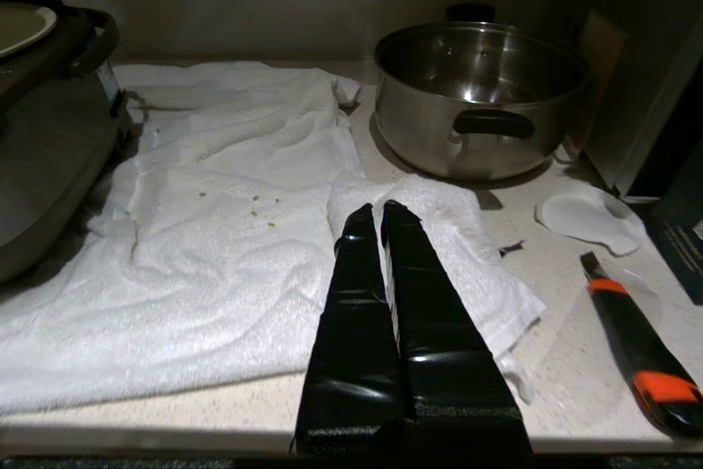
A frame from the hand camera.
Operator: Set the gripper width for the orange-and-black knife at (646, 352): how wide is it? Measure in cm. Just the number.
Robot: 4.0
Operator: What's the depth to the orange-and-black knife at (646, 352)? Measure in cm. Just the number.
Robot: 33.2
